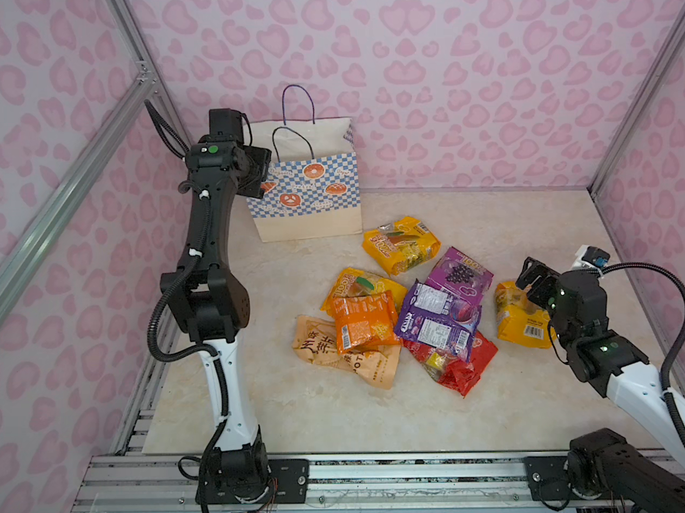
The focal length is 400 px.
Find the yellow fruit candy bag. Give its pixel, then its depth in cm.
(350, 282), 95.8 cm
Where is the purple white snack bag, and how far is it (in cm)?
(430, 317), 87.9 cm
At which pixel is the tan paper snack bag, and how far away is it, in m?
(314, 340), 0.864 m
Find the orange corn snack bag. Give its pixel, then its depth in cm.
(362, 322), 84.9 cm
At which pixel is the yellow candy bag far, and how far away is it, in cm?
(401, 245), 103.3 cm
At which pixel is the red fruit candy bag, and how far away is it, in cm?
(458, 374), 84.0 cm
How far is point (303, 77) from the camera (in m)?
0.982
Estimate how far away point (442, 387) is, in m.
0.861
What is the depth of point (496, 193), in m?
1.235
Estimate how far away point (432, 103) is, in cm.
104.7
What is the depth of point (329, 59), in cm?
95.3
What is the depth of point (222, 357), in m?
0.609
